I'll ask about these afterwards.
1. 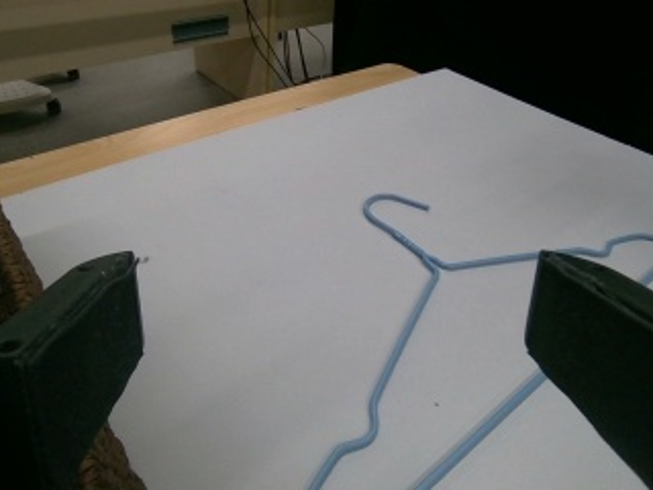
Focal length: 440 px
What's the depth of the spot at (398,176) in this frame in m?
That's 0.447 m.
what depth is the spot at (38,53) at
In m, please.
Looks like 1.114 m.
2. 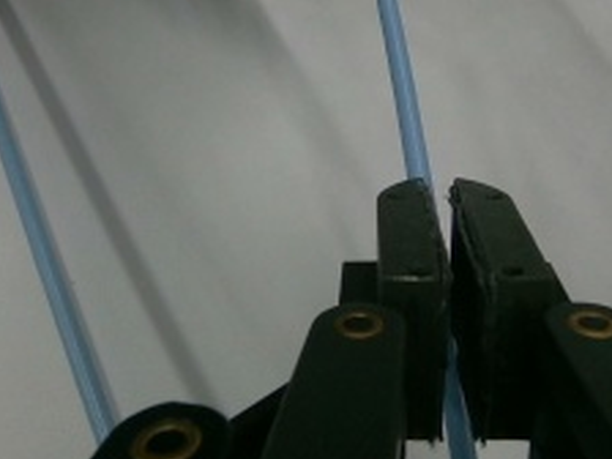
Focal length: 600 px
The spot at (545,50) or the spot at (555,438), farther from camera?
The spot at (545,50) is deeper.
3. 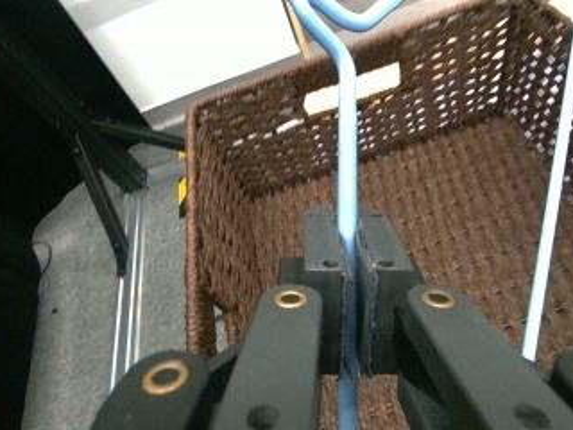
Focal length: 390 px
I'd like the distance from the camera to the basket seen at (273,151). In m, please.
0.344 m from the camera.
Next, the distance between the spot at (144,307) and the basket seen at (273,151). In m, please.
Around 0.835 m, point to point.
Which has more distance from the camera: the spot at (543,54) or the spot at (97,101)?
The spot at (97,101) is the more distant one.
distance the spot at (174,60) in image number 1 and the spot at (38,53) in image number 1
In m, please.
They're about 0.954 m apart.
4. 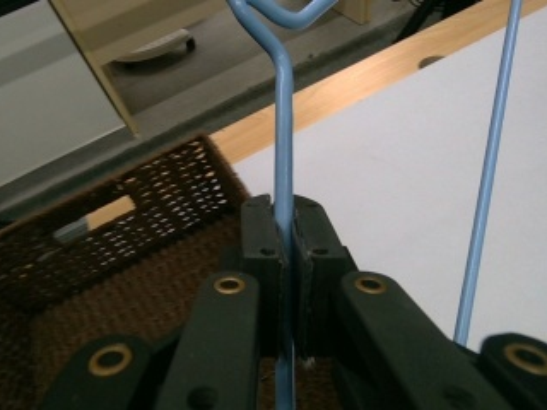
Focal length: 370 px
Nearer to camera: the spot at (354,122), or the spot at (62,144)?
The spot at (354,122) is nearer the lens.
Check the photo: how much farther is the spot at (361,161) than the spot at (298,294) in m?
It's 0.362 m farther away.
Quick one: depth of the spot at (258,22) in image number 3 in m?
I'd say 1.259 m.
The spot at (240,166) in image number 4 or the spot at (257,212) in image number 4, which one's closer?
the spot at (257,212) in image number 4
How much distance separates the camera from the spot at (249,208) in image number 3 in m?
The spot at (249,208) in image number 3 sits about 0.370 m away.
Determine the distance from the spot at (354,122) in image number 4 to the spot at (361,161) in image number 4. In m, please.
0.069 m
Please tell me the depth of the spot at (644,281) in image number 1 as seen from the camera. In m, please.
0.370 m from the camera.
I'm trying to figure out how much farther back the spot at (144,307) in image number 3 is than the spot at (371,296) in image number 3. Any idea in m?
0.957 m more distance.
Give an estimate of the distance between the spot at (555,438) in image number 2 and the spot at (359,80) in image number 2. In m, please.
That's roughly 0.131 m.
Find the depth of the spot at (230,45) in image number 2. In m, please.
That's 0.185 m.
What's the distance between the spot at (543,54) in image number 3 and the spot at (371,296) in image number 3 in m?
Around 0.276 m.
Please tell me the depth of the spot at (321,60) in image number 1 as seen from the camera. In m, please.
1.919 m.
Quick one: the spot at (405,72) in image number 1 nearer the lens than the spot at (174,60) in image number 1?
yes
